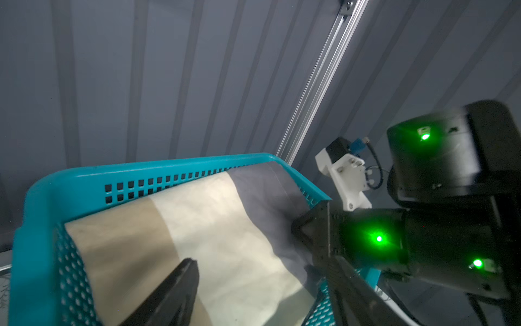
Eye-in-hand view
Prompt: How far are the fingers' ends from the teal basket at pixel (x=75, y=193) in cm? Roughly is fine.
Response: 20 centimeters

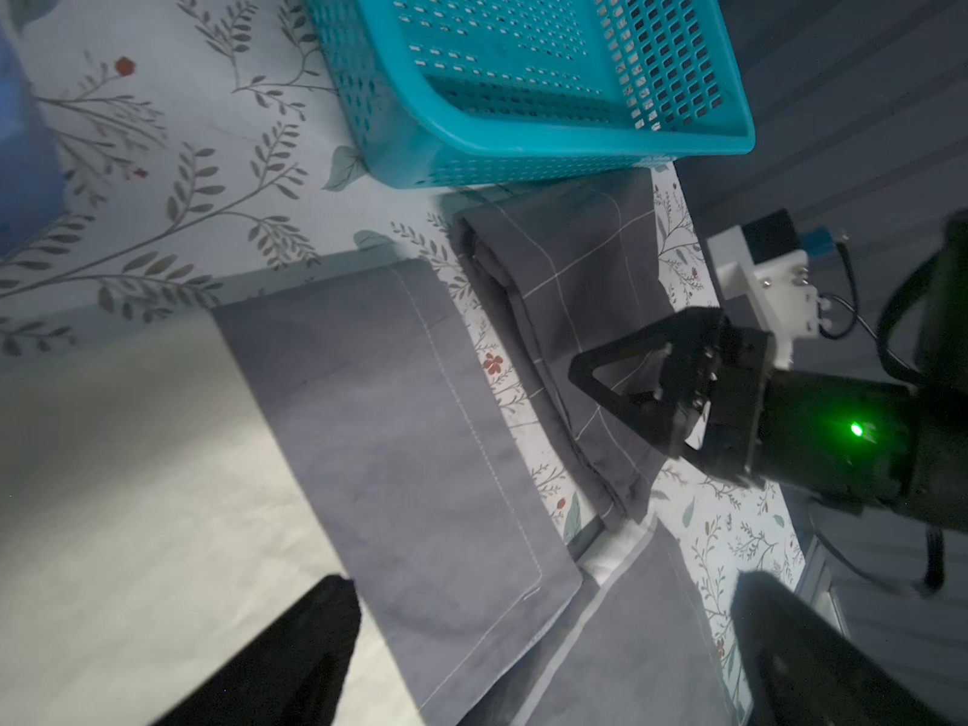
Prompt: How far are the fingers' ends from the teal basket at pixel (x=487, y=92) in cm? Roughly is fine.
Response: 32 centimeters

